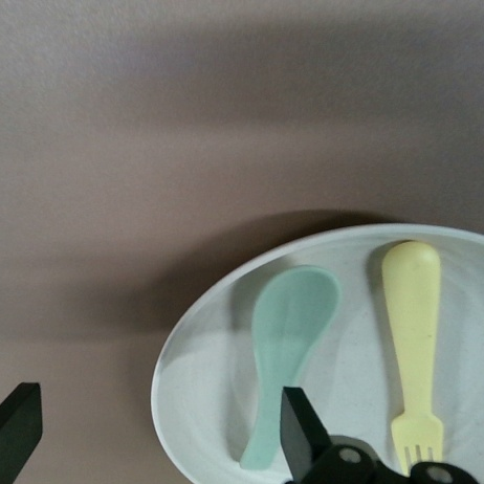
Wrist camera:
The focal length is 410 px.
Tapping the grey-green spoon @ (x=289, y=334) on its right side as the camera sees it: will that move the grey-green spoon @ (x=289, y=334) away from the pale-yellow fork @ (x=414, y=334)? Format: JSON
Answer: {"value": "yes"}
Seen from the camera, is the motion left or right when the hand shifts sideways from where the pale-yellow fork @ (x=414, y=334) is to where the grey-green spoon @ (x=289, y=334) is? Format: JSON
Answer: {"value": "left"}
